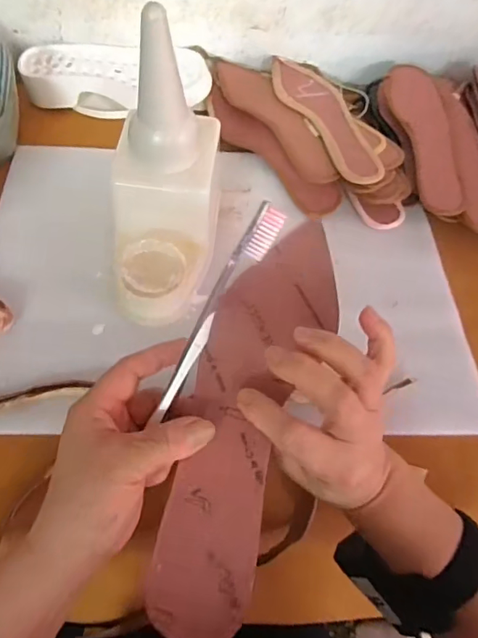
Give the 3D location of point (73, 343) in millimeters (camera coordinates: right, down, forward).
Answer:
(-165, 24, 476)

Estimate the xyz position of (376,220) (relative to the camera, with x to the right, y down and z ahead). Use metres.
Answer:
(0.165, -0.119, 0.590)

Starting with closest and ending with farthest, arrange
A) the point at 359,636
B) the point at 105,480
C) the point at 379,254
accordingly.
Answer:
the point at 105,480, the point at 379,254, the point at 359,636

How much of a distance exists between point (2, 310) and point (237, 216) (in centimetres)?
27.7

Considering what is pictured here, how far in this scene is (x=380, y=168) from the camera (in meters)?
0.563

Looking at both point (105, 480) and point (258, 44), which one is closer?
point (105, 480)

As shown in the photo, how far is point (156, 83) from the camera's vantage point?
1.288ft

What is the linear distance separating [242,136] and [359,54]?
228 millimetres

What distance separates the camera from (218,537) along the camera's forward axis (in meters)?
0.265

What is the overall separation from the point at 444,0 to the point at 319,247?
0.505 meters

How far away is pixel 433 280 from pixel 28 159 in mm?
503

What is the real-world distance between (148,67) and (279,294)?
0.219 meters

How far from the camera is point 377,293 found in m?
0.541

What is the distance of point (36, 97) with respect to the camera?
639mm

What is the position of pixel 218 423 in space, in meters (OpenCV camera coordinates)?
(-0.013, 0.062, 0.291)

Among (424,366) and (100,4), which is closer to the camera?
(424,366)

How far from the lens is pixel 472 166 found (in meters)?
0.597

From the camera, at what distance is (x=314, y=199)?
58.3cm

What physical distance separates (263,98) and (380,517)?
0.527 meters

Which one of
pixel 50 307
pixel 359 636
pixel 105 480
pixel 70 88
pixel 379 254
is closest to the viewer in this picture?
pixel 105 480

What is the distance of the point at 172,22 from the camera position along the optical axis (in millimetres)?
634

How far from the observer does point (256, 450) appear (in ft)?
0.932

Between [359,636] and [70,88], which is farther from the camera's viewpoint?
[359,636]
